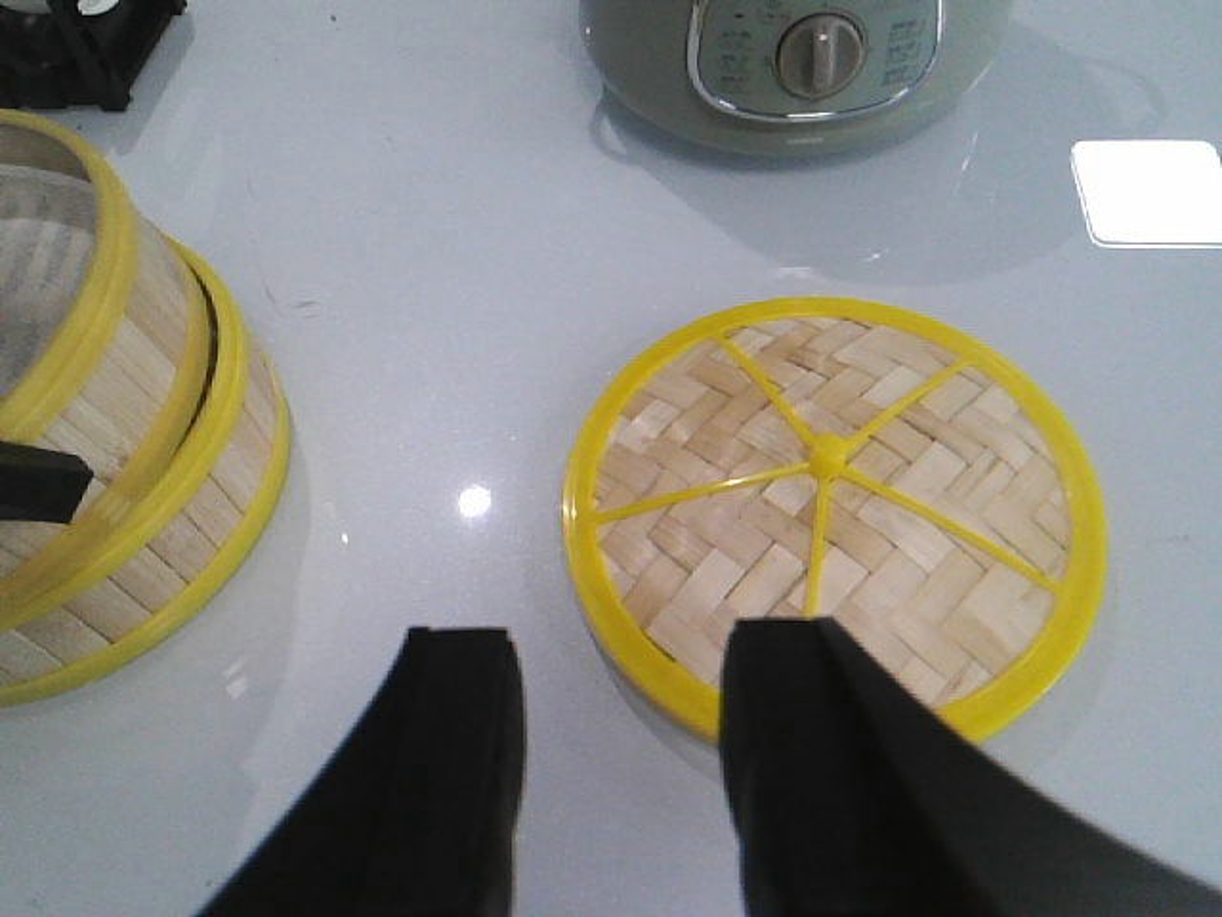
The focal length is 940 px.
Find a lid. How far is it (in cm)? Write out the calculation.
Pixel: (835, 507)
Edges: (562, 519), (1104, 519)
Apparent size = 1104 - 562 = 542 px
Actual size: about 21.9 cm
Distance = focal length * actual size / apparent size = 940 * 21.9 / 542 = 38.0 cm
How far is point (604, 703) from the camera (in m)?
0.372
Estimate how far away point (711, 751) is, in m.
0.359
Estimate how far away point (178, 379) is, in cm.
35.9
